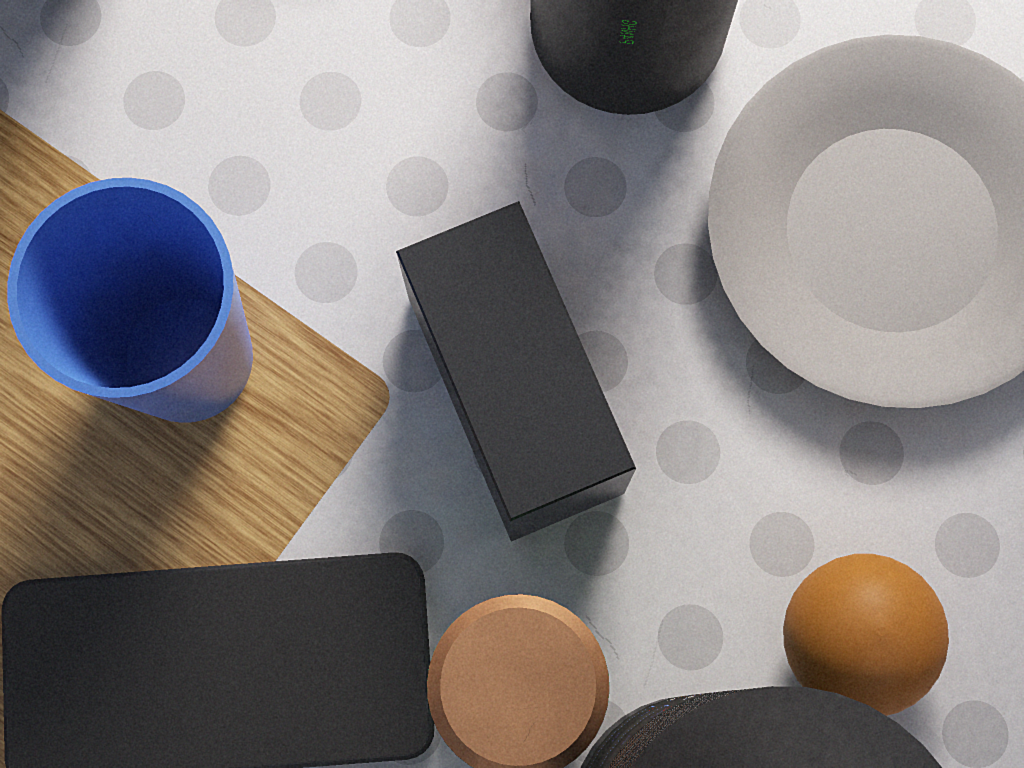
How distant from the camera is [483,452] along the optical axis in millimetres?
583

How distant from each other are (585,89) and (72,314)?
206mm

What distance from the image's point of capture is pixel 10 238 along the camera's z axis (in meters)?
0.671

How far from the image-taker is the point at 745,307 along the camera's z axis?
644 millimetres

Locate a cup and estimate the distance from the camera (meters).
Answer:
(132, 300), 0.643 meters

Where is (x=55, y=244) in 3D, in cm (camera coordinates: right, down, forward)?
(-14.8, -4.5, 57.0)

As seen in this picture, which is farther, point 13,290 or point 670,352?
point 670,352

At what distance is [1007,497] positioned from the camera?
0.651m

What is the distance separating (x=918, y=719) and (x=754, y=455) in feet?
0.367

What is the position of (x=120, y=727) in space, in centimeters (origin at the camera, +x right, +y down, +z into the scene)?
(-14.0, 12.3, 62.9)

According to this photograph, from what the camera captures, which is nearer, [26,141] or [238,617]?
[238,617]

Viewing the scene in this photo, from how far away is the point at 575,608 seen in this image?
644 mm

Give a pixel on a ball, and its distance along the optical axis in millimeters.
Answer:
(867, 632), 586 millimeters

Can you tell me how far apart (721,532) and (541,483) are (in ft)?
0.322

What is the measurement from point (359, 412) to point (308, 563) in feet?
0.197

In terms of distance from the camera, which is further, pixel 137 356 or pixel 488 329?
pixel 137 356

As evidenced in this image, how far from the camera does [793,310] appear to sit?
654 millimetres

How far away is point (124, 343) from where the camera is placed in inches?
25.77

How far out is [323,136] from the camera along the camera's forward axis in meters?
0.678
